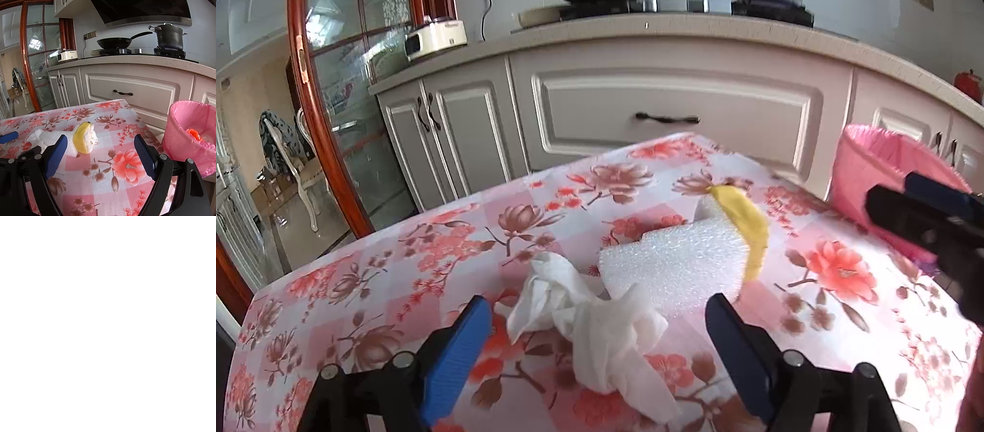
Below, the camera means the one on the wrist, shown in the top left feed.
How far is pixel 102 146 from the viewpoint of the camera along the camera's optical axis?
0.237 meters

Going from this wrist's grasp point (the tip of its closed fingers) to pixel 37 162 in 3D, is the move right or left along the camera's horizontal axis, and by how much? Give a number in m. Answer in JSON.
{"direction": "left", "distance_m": 0.049}

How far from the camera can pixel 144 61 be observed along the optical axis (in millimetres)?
400

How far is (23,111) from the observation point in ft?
6.269

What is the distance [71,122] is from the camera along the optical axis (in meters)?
0.335

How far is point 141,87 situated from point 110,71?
0.199m

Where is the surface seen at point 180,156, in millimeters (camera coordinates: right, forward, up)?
(152, 154, -99)

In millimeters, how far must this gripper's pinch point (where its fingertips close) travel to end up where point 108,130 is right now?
165

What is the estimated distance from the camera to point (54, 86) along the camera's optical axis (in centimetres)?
117.2

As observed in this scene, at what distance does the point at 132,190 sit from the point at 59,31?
1975 mm

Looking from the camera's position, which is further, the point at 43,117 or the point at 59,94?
the point at 59,94

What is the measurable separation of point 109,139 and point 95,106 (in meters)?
0.204

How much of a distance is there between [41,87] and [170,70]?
1.610m

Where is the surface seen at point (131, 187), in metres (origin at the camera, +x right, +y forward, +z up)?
(0.046, 0.139, -0.141)

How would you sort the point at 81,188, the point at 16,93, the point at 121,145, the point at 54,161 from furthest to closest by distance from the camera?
1. the point at 16,93
2. the point at 121,145
3. the point at 81,188
4. the point at 54,161

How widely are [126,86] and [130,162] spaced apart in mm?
431

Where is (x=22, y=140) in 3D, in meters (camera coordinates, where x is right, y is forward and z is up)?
(-0.290, 0.247, -0.109)

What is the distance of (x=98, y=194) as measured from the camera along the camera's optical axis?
0.130 m

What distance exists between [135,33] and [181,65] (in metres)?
0.795

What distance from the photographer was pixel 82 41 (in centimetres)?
129.4

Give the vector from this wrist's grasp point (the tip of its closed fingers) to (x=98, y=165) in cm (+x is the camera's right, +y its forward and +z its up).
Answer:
(-1.1, 6.1, -8.0)

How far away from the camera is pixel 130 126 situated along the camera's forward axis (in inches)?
11.72

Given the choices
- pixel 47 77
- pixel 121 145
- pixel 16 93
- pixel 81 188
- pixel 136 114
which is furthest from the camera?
pixel 16 93

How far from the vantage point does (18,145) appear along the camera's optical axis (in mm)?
220

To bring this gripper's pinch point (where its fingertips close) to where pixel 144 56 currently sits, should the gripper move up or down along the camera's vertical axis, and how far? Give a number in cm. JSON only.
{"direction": "up", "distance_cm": 26.3}

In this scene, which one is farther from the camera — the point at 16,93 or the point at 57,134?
the point at 16,93

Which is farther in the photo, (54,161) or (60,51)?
(60,51)
